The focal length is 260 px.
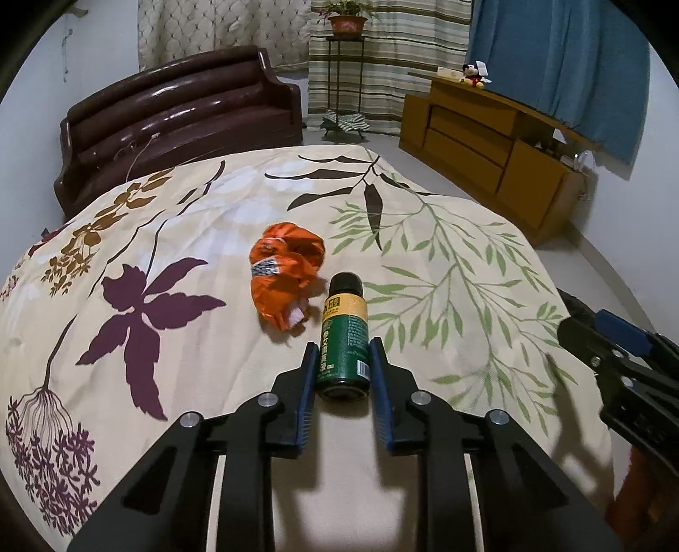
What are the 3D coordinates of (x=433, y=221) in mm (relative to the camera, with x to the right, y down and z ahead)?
(78, -56, 213)

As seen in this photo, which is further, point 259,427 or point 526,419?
point 526,419

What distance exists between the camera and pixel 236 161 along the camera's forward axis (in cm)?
33.4

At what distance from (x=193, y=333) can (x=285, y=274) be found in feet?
0.227

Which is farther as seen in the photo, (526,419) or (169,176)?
(169,176)

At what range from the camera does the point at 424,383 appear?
124mm

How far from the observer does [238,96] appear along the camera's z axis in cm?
159.3

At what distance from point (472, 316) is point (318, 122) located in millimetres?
2480

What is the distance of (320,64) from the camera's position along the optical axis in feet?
5.569

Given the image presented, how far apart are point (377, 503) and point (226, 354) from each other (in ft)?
0.353

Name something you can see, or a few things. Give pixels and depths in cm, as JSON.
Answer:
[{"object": "crumpled orange wrapper", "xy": [287, 274], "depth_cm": 12.8}, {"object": "dark brown sofa", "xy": [183, 111], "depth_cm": 139.1}, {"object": "wooden cabinet", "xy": [488, 140], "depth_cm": 112.2}, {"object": "bed", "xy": [425, 204], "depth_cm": 23.5}, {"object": "green bottle", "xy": [345, 340], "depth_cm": 11.3}]

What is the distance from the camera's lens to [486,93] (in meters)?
0.931

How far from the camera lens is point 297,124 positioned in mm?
1698

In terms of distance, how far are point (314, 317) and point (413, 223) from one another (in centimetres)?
12.1

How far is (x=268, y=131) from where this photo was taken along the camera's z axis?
1.590 meters

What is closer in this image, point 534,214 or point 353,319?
point 353,319

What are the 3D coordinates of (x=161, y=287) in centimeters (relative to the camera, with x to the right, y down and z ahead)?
(-13.1, 0.2, 15.5)

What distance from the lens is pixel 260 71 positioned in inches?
62.94
